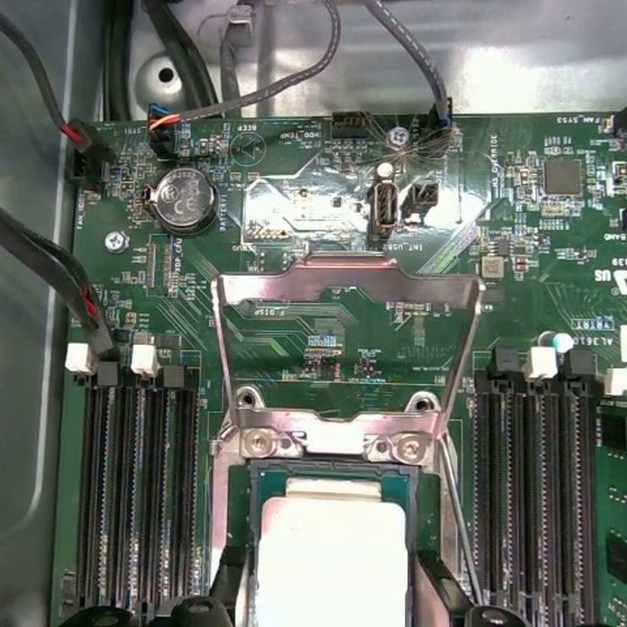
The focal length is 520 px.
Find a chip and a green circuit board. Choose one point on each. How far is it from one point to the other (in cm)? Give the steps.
Chip: at (562, 176), depth ≈ 16.5 cm
Green circuit board: at (536, 188), depth ≈ 16.5 cm
Gap in the image plane ≈ 0.9 cm
Depth gap = 16.5 - 16.5 = 0.0 cm
Total distance = sqrt(gap in the image plane^2 + depth gap^2) = sqrt(0.9^2 + 0.0^2) = 0.9 cm
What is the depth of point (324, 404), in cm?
16.5
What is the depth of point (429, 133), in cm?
16.9
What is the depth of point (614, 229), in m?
0.16
